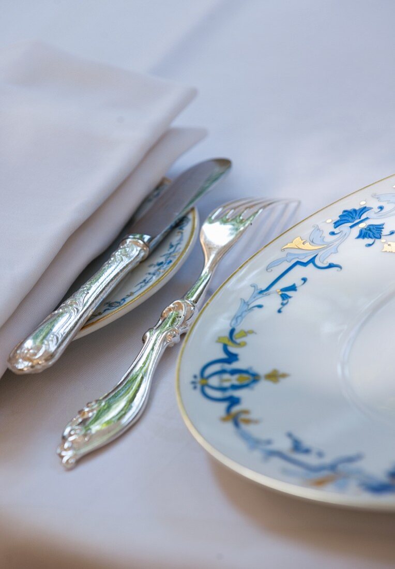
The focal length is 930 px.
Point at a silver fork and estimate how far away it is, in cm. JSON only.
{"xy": [156, 340], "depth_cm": 41.3}
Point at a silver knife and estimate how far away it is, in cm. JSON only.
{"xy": [115, 267], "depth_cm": 44.9}
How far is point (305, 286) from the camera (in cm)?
40.7
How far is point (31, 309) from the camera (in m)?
0.436
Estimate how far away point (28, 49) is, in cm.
59.0
